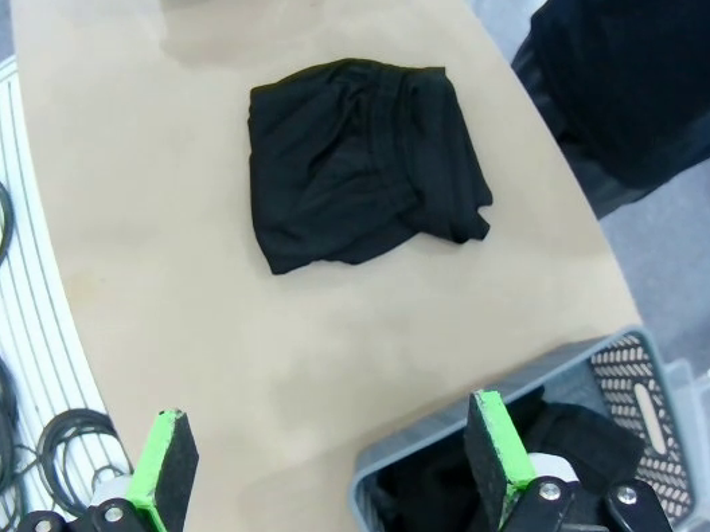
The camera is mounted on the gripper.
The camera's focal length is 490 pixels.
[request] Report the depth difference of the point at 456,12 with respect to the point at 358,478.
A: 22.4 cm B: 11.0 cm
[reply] A
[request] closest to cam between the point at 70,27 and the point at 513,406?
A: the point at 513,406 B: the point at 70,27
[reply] A
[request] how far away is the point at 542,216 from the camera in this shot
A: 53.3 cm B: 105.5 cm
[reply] A
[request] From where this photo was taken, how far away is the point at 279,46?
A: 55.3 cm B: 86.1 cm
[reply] A
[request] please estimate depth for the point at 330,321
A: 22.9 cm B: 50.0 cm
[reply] B
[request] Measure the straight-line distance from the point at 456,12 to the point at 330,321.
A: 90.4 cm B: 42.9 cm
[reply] B
